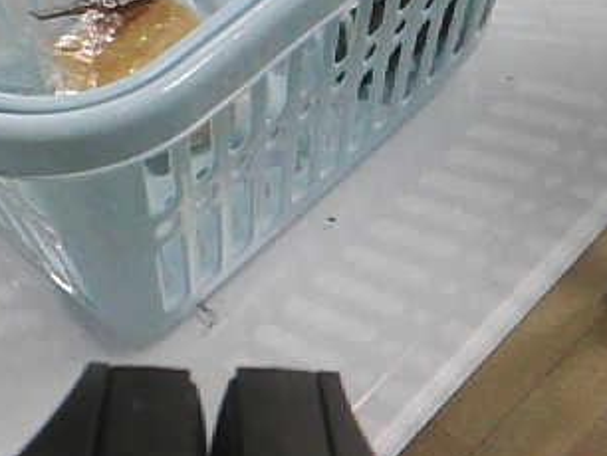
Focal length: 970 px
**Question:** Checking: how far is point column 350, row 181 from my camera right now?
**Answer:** 476 millimeters

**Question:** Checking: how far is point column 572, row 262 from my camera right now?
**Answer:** 453 millimeters

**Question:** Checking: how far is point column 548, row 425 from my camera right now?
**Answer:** 1210 millimeters

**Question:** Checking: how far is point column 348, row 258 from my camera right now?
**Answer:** 453 millimeters

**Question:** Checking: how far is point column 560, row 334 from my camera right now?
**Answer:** 1277 millimeters

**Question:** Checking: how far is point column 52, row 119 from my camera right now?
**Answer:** 259 millimeters

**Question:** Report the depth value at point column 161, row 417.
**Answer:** 102 millimeters

